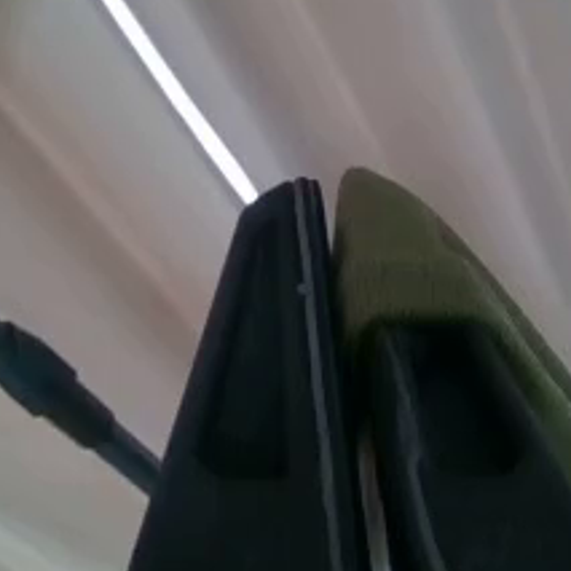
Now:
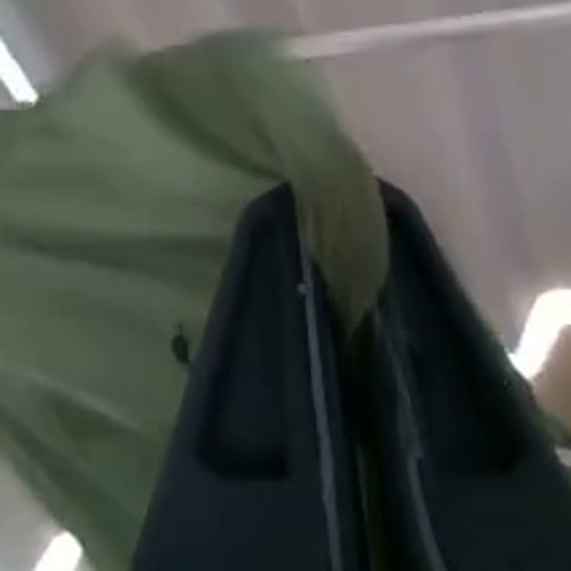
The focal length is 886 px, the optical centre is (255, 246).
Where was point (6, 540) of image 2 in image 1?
out of view
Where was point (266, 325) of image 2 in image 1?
on the gripper
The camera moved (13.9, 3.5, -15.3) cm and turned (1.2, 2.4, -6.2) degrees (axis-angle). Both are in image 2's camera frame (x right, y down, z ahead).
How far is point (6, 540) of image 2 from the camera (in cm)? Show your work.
Match in image 1: out of view, so can't triangulate
Depth: about 127.5 cm
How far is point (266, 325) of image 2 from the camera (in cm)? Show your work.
Match in image 1: it moves with the camera, so can't triangulate
Depth: about 9.8 cm
